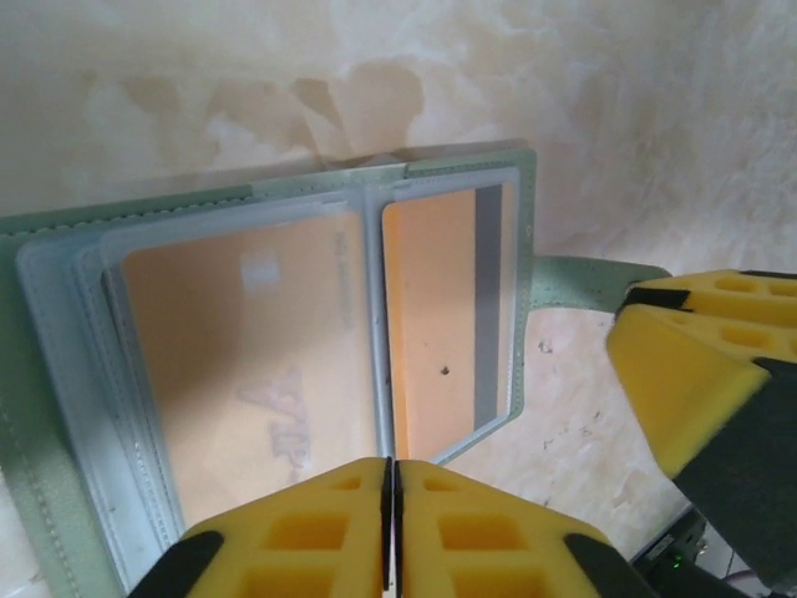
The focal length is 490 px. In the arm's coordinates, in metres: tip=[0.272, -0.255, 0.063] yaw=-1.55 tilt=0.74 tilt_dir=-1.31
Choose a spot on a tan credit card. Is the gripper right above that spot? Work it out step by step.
Tan credit card: pixel (250, 317)
Spot straight below the gripper: (280, 399)
Offset right in the picture ~ -0.005 m
Offset up in the picture ~ 0.024 m
Picture right, in the arm's axes = (cos(yaw), sin(yaw)) = (cos(-1.55), sin(-1.55)) = (0.021, -1.000)
Picture up, in the arm's axes = (-sin(yaw), cos(yaw)) = (1.000, 0.021)
Move = offset right * picture right + offset up * picture up = -0.005 * (0.021, -1.000) + 0.024 * (1.000, 0.021) = (0.024, 0.006) m
Target = tip + move = (0.272, -0.255) + (0.024, 0.006) = (0.296, -0.249) m
Length of the move = sqrt(0.024**2 + 0.006**2) = 0.025 m
Lined up (within 0.02 m)? 0.025 >= 0.02, so no
